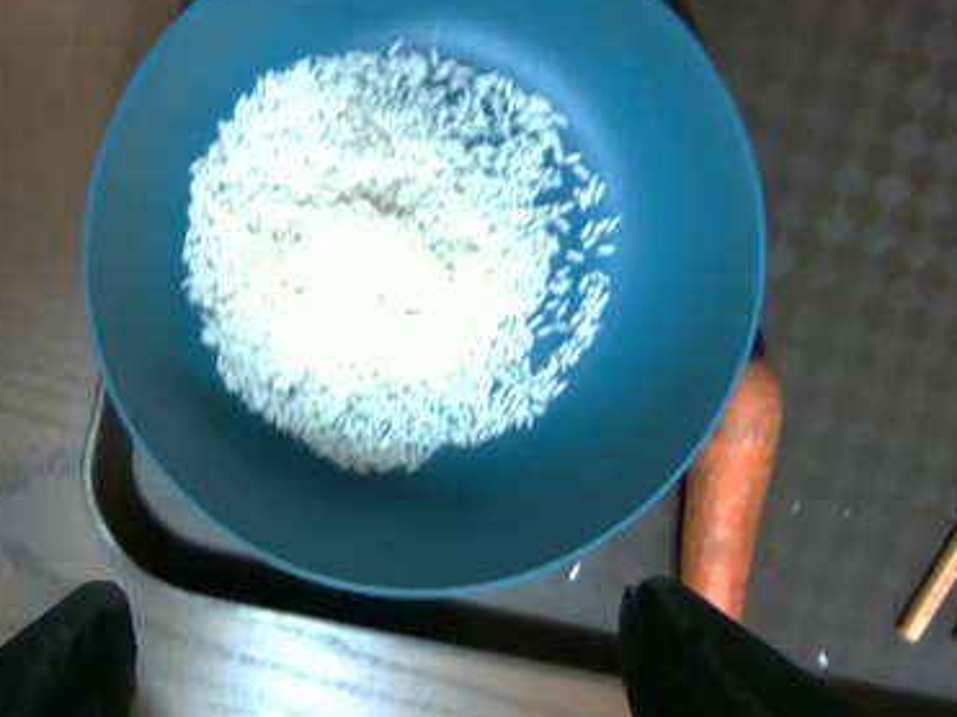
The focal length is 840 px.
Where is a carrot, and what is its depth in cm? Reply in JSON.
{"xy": [733, 493], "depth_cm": 29.0}
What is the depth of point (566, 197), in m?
0.291
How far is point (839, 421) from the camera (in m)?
0.318
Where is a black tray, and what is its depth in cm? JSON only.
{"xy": [942, 197], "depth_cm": 30.7}
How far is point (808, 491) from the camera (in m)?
0.322
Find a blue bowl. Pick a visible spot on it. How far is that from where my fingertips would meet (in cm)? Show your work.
Where the fingertips would meet: at (372, 622), depth: about 9.5 cm
Blue bowl: at (659, 94), depth: about 26.3 cm
Forward = object depth - fingertip depth = 26.3 - 9.5 = 16.8 cm
Right of the fingertips: about 8.9 cm
Down from the fingertips: about -10.7 cm
Distance = sqrt(forward^2 + right^2 + down^2) = sqrt(16.8^2 + 8.9^2 + (-10.7)^2) = 21.8 cm
